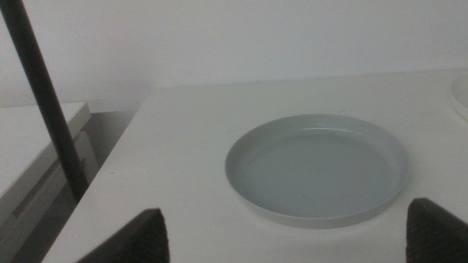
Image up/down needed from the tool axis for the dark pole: up
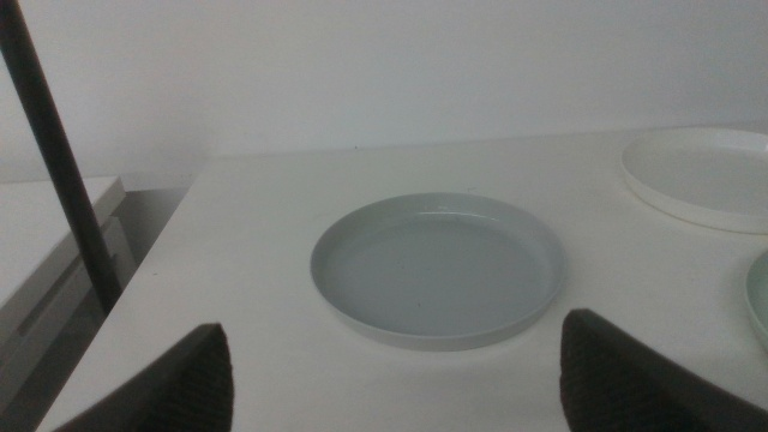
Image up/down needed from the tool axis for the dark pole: up
